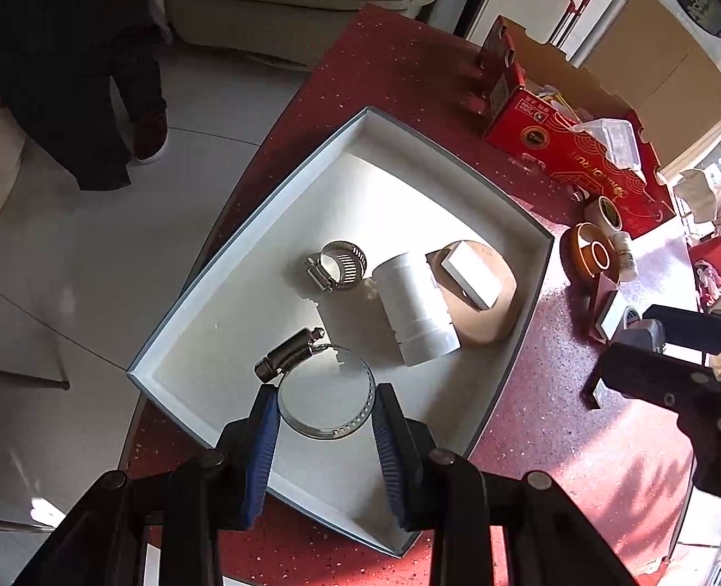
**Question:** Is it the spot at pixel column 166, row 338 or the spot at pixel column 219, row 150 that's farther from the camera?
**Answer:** the spot at pixel column 219, row 150

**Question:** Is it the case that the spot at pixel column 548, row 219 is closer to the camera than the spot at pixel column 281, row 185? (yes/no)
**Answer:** no

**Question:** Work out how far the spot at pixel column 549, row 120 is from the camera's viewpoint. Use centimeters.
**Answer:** 27.6 cm

